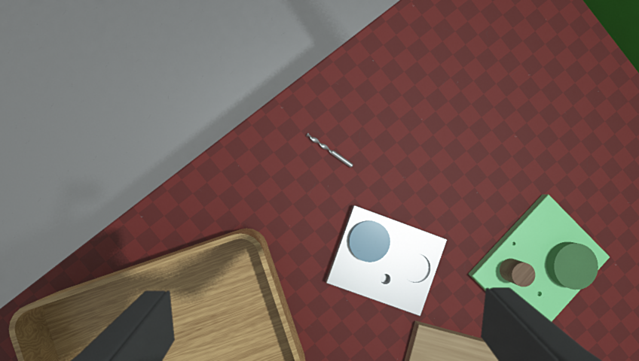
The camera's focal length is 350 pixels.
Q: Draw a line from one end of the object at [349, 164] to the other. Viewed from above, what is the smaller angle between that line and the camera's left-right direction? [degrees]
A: approximately 35°
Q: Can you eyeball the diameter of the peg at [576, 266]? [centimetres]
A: approximately 5 centimetres
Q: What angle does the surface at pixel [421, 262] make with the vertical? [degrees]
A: approximately 90°
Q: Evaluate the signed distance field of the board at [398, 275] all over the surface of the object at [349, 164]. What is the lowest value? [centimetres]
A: approximately 4 centimetres
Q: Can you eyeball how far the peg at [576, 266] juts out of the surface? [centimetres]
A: approximately 1 centimetre
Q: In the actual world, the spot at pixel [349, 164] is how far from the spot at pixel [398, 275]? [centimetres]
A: approximately 12 centimetres
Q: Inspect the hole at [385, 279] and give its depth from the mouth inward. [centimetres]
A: approximately 1 centimetre
